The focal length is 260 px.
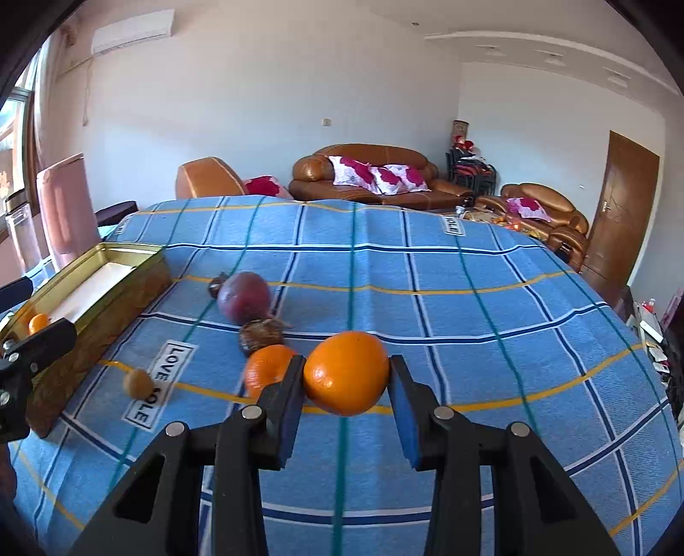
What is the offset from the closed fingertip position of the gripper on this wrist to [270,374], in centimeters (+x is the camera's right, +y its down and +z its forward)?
(-4.9, 1.4, 2.8)

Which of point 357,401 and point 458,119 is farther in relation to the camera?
point 458,119

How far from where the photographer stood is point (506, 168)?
3082 millimetres

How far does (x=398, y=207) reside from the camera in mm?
397

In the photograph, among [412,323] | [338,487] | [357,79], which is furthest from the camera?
[357,79]

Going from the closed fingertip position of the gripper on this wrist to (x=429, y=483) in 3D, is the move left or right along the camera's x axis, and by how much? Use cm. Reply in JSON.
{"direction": "right", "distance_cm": 5.2}

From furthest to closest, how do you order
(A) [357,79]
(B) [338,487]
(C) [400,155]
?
1. (C) [400,155]
2. (A) [357,79]
3. (B) [338,487]

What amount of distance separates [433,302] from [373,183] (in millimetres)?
2311

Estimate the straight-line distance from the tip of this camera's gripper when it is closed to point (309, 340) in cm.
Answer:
11.0

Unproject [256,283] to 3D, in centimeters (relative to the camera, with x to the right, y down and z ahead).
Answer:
(-8.1, -1.0, 23.0)

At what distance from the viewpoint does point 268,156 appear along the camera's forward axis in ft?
7.57

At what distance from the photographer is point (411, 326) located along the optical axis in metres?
0.26

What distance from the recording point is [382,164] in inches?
107.00

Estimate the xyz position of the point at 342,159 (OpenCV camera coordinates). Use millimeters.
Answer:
(-30, -1312, 2321)

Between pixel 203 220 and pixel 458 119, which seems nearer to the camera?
pixel 203 220

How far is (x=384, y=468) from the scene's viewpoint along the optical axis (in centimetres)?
13.8

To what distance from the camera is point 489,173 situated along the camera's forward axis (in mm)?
3154

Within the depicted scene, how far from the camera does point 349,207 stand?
401 mm

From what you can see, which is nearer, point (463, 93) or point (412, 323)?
point (412, 323)

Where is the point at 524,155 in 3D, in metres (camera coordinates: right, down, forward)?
(2.630, -2.038, 2.775)

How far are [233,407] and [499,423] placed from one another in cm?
20.2

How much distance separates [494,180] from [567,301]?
4.05 metres

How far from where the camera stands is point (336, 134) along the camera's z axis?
2574 millimetres

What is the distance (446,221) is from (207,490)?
0.43 meters

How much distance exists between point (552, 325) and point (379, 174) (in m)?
2.51

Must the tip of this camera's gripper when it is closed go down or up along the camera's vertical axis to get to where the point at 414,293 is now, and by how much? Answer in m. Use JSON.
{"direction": "up", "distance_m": 0.038}

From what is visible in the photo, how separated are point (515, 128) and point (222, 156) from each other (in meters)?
3.94
